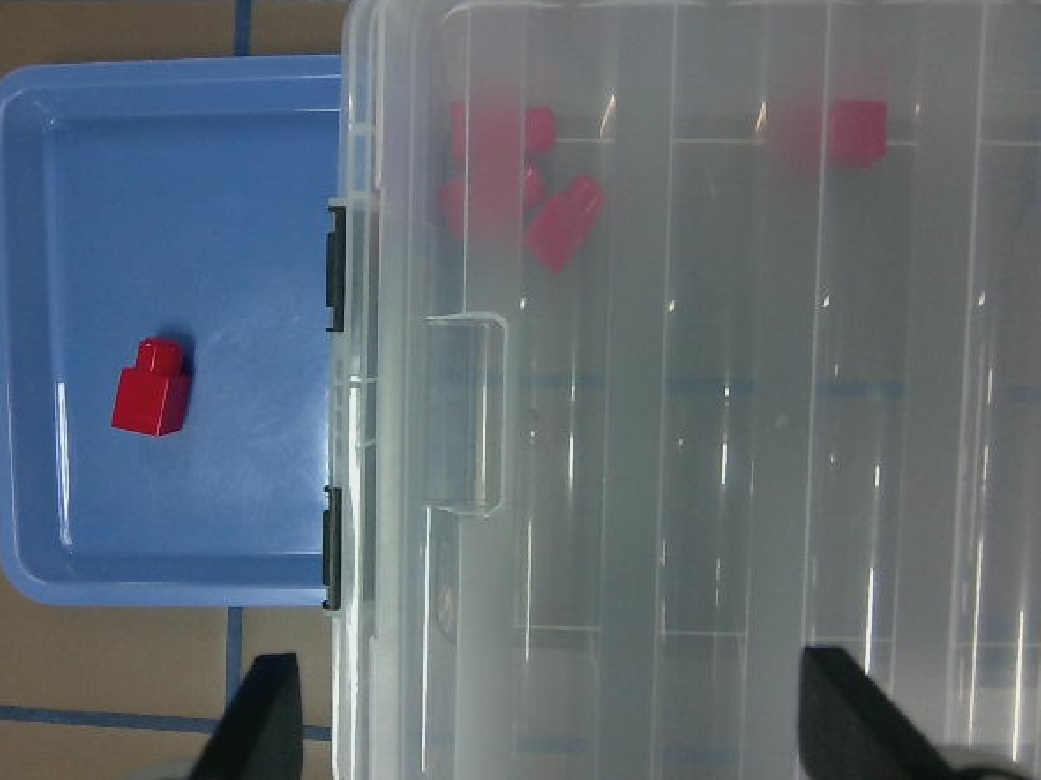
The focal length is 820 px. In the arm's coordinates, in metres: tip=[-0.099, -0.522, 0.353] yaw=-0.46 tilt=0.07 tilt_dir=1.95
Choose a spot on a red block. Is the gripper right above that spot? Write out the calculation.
Red block: at (152, 389)
Where the gripper would land: (529, 430)
Error right in the image ≈ -0.227 m
Error up in the image ≈ 0.029 m
Image right, in the arm's axes = (cos(yaw), sin(yaw)) = (cos(-0.46), sin(-0.46)) = (0.896, -0.444)
Image up, in the arm's axes = (-sin(yaw), cos(yaw)) = (0.444, 0.896)
Move = error right × image right + error up × image up = -0.227 × (0.896, -0.444) + 0.029 × (0.444, 0.896) = (-0.191, 0.127) m
Goal = tip + move = (-0.099, -0.522) + (-0.191, 0.127) = (-0.290, -0.395) m
Length of the move = √((-0.191)² + 0.127²) = 0.229 m
Lined up (within 0.02 m)? 0.229 ≥ 0.02, so no
